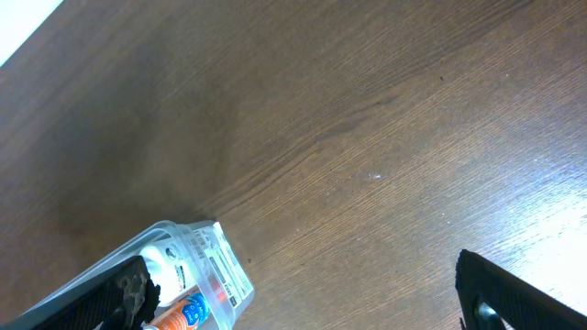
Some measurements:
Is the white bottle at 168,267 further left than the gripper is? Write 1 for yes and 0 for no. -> 1
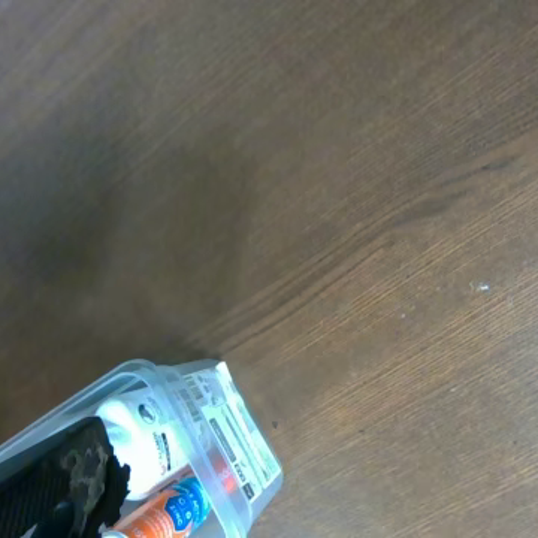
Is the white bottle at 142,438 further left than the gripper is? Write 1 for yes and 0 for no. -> 1
